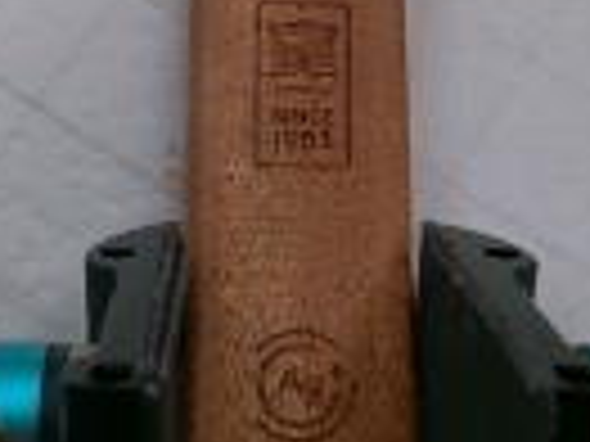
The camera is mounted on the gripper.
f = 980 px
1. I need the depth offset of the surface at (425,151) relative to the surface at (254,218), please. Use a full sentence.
Taking the surface at (254,218) as the reference, the surface at (425,151) is farther away by 1.1 inches.
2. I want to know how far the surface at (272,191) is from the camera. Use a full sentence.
In camera coordinates, the surface at (272,191) has a depth of 3.7 inches.
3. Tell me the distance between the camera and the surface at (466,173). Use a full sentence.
Along the camera's viewing axis, the surface at (466,173) is 4.8 inches out.
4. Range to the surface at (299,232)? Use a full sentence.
From where the picture was taken, the surface at (299,232) is about 3.7 inches away.
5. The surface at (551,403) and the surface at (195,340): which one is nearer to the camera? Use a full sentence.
In the comparison between the surface at (551,403) and the surface at (195,340), the closer to the camera is the surface at (551,403).
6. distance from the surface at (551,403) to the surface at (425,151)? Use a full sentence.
The distance from the surface at (551,403) to the surface at (425,151) is 2.3 inches.
